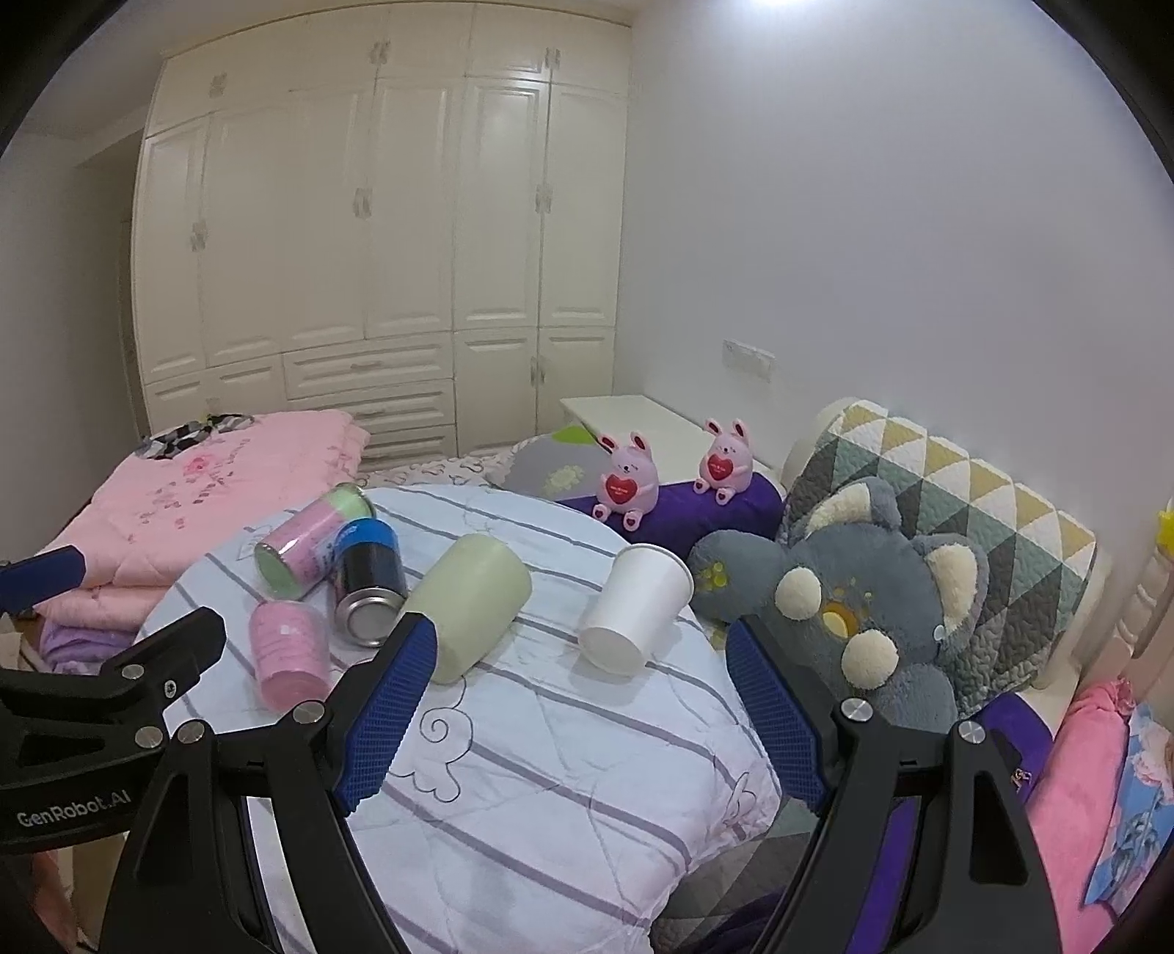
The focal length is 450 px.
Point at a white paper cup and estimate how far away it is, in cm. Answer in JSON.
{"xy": [650, 581], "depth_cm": 33.1}
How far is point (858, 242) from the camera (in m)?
0.819
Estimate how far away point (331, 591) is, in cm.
38.1
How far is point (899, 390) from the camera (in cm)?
82.6
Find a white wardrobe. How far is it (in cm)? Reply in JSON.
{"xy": [381, 203], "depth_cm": 145.3}
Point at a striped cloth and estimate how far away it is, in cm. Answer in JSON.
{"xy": [552, 796], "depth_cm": 23.2}
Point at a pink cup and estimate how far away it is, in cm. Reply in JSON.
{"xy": [287, 634], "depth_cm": 25.9}
